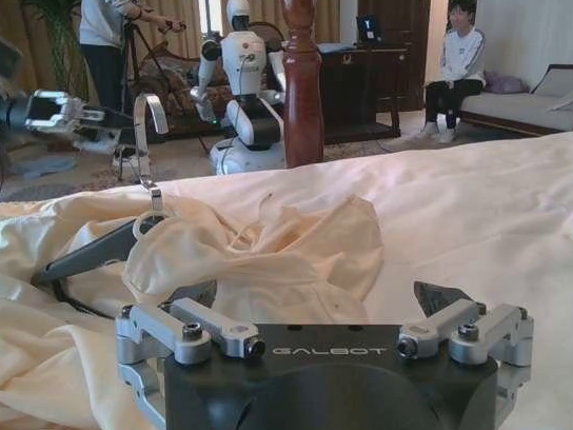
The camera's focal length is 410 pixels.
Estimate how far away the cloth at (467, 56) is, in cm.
356.3
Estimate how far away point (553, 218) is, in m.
0.579
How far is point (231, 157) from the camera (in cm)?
262.1
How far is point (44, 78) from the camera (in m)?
4.298
